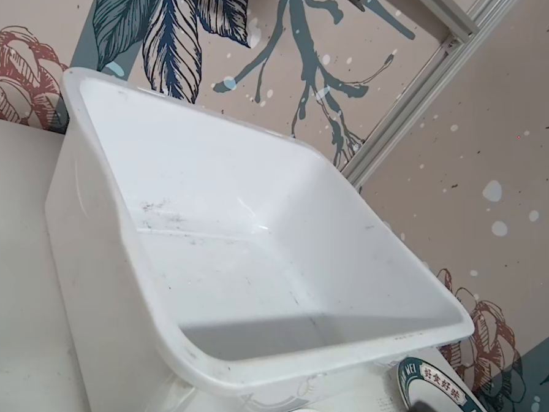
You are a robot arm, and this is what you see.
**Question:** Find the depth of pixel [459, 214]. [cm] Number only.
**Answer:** 83.8

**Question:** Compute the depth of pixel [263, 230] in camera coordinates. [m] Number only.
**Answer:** 0.671

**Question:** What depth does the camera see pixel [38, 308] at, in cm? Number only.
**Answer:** 33.2

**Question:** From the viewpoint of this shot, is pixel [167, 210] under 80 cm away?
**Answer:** yes

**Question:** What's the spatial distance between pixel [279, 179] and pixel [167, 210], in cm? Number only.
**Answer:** 18.8

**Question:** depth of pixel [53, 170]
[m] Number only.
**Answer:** 0.466

